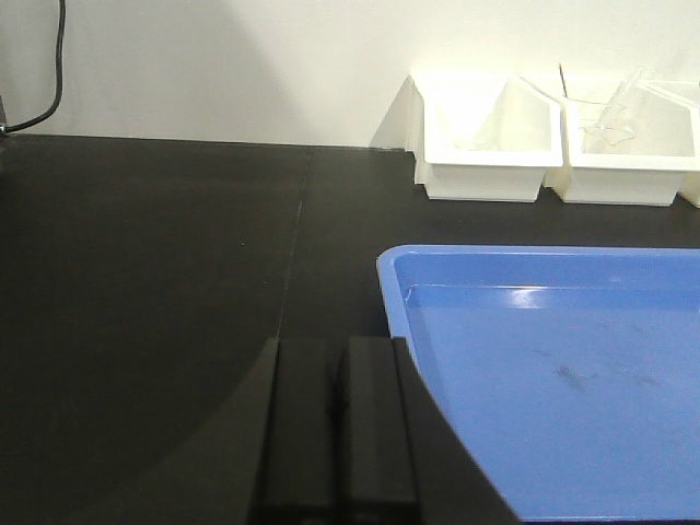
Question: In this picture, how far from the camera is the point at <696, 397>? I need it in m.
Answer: Close to 0.355 m.

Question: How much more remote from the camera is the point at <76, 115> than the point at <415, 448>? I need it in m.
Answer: The gap is 0.730 m.

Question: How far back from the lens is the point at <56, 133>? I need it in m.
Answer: Its depth is about 0.821 m.

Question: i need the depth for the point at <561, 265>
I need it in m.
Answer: Roughly 0.470 m.

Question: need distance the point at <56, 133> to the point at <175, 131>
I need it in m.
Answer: Close to 0.178 m.

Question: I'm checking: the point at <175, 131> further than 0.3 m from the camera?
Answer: Yes

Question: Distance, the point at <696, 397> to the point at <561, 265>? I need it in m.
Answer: I get 0.146 m.

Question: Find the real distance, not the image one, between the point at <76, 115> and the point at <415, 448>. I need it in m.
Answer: My estimate is 0.859 m.

